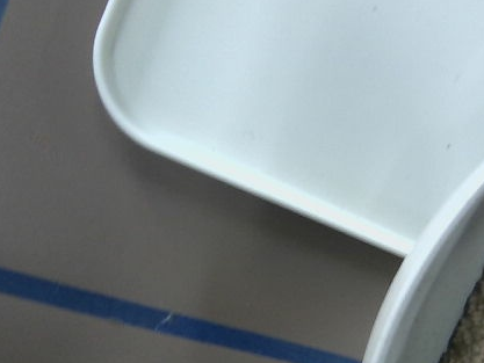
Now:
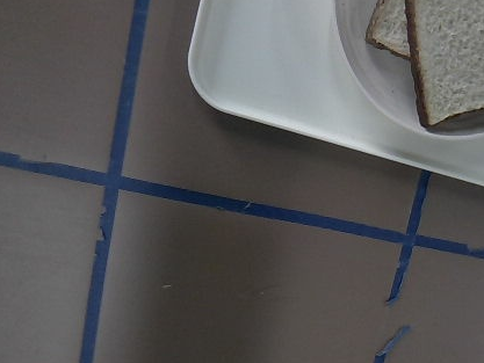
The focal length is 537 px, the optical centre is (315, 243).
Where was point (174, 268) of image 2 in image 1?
out of view
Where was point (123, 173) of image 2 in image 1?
out of view
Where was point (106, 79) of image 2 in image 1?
out of view
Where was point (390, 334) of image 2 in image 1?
out of view
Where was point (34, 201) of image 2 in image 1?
out of view
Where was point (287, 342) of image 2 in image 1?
out of view
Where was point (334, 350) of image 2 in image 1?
out of view
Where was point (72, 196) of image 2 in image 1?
out of view
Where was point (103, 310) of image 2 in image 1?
out of view
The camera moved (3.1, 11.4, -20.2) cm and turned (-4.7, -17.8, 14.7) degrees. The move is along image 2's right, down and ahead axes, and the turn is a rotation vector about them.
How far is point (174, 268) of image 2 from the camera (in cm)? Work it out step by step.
In image 1: out of view, so can't triangulate
Estimated depth ≈ 45.4 cm
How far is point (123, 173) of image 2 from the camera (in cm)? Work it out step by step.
In image 1: out of view, so can't triangulate
Estimated depth ≈ 43.7 cm
